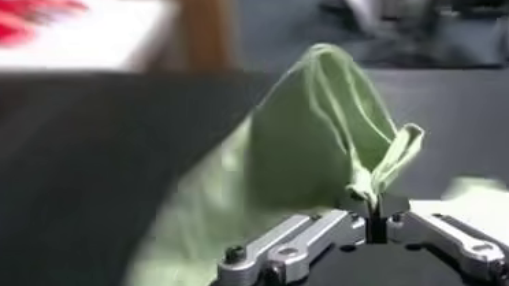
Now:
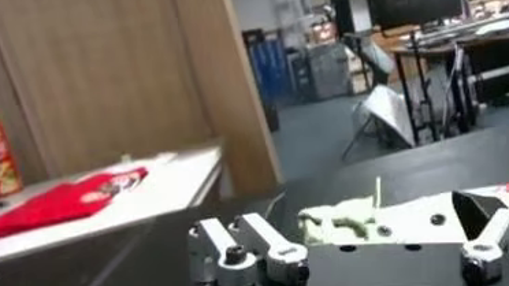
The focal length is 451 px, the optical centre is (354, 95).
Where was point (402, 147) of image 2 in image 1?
[364, 35]
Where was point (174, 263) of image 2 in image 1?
[92, 139]
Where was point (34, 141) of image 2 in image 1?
out of view
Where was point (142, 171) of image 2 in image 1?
[77, 4]
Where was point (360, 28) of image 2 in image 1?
out of view
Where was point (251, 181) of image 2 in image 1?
[197, 39]
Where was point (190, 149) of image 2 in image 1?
out of view
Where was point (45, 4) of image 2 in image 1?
out of view
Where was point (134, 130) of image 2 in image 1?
out of view
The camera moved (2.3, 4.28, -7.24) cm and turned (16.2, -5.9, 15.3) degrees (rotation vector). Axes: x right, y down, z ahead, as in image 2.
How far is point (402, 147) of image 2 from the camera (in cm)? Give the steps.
In image 1: (364, 35)
Lens distortion: small
Without the rotation = (364, 35) rotated by (-16.2, 5.9, -15.3) degrees = (411, 155)
Parallax in x = 411 − 402 = 9 px, too small to triangulate
Depth ≈ 350.3 cm
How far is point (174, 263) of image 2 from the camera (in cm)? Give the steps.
In image 1: (92, 139)
Lens distortion: small
Without the rotation = (92, 139) rotated by (-16.2, 5.9, -15.3) degrees = (169, 334)
Parallax in y = 334 − 263 = 71 px
Pixels from centre = 334 − 95 = 239 px
Depth = (focal length × move down − pixels from centre × move ahead) / parallax = (451 × 4.28 − 239 × (-7.24)) / 71 = (1930.28 − (-1730.36)) / 71 = 3660.64 / 71 = 51.6 cm
